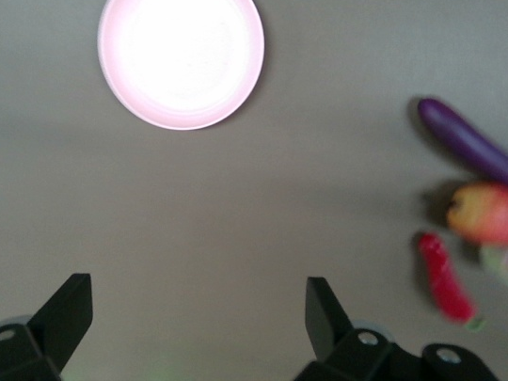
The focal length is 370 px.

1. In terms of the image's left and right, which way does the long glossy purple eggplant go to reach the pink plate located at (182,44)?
left
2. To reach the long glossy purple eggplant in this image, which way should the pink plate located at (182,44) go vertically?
down
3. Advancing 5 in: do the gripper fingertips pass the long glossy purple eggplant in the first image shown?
no
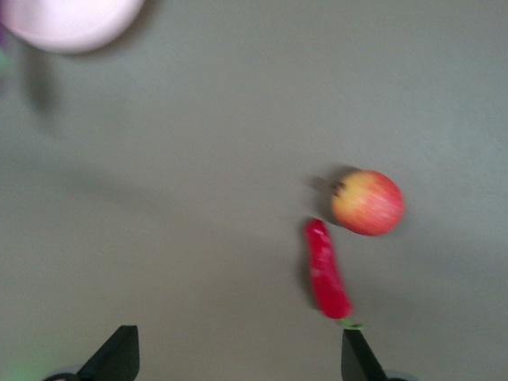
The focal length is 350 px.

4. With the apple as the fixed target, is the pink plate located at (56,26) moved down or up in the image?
down
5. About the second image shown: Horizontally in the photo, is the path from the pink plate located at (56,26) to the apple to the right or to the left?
right
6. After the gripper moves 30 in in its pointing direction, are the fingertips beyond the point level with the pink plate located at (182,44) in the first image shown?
yes
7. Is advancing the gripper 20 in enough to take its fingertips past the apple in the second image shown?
yes
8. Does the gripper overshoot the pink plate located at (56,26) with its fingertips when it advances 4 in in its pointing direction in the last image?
no
